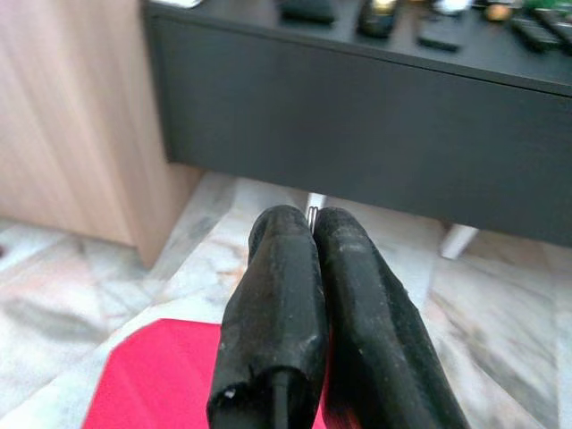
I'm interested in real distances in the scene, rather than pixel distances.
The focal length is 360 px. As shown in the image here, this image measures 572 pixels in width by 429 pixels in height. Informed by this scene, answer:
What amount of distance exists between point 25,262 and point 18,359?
0.788 feet

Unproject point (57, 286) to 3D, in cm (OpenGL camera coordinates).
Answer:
(-52.4, -17.4, -83.1)

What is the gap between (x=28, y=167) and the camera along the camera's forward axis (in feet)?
2.26

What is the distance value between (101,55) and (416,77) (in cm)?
48.8

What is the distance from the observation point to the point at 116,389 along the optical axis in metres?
0.31

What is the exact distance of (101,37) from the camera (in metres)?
0.53

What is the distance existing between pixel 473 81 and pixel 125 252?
832 millimetres

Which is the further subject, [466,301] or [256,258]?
[466,301]

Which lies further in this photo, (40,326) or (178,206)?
(178,206)

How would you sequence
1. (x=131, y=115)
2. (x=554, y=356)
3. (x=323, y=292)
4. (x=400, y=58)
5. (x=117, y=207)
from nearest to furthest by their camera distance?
1. (x=323, y=292)
2. (x=400, y=58)
3. (x=131, y=115)
4. (x=117, y=207)
5. (x=554, y=356)

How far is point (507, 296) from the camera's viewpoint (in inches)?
36.86

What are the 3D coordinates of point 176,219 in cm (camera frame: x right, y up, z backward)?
(-28.9, -2.4, -96.0)

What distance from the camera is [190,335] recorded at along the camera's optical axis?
347 millimetres

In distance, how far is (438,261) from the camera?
98.5 cm

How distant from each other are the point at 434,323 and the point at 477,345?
4.07 inches

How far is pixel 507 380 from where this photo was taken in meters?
0.80

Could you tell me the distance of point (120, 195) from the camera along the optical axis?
2.273 feet

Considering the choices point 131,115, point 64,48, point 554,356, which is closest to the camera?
point 64,48

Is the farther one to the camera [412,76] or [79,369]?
[79,369]

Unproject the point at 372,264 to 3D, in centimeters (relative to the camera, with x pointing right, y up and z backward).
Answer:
(1.6, -1.0, -6.7)

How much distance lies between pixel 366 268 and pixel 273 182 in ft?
2.49

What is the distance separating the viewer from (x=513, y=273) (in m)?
0.98

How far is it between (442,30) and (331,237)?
0.67 m
